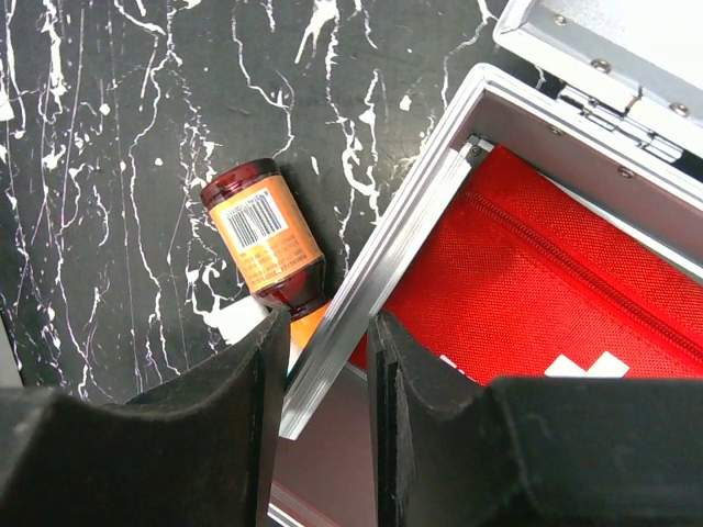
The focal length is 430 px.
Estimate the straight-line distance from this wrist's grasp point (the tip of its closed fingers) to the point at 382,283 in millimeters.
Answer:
22

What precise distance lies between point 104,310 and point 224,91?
172mm

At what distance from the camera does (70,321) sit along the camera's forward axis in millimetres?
308

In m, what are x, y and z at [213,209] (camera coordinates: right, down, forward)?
(-0.071, -0.030, 0.221)

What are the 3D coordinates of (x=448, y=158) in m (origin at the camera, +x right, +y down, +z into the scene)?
(0.030, -0.034, 0.135)

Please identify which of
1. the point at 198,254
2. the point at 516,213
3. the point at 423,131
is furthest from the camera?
the point at 198,254

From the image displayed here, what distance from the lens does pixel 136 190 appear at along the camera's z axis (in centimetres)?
27.4

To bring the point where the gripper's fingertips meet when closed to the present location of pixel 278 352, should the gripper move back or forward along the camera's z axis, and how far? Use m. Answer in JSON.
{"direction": "back", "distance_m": 0.047}

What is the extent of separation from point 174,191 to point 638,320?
0.259 metres

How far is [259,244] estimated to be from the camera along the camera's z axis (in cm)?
21.5

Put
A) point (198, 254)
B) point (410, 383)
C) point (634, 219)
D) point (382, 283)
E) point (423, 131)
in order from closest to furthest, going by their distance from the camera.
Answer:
point (410, 383)
point (382, 283)
point (634, 219)
point (423, 131)
point (198, 254)

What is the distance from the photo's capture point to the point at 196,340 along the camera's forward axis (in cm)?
28.6

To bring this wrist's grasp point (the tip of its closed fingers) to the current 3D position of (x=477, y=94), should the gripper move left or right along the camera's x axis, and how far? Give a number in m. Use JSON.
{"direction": "right", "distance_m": 0.045}

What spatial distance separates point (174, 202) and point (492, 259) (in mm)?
194

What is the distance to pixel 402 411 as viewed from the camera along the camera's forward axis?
58 mm

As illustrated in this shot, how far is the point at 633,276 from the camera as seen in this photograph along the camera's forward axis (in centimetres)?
18.4

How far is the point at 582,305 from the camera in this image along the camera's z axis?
190 millimetres

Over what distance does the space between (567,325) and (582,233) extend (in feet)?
0.136

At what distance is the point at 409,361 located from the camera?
9.3 cm

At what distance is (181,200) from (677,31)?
268mm

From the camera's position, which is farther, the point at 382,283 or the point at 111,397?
the point at 111,397

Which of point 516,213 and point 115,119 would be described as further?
point 115,119

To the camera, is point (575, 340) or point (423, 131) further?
point (423, 131)

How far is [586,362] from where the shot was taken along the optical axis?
19.1cm

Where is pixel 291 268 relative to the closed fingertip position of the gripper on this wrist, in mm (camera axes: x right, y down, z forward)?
(-22, -16, 67)

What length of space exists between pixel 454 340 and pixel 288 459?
91mm

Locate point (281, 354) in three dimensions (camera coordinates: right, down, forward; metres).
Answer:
(-0.018, 0.022, 0.109)
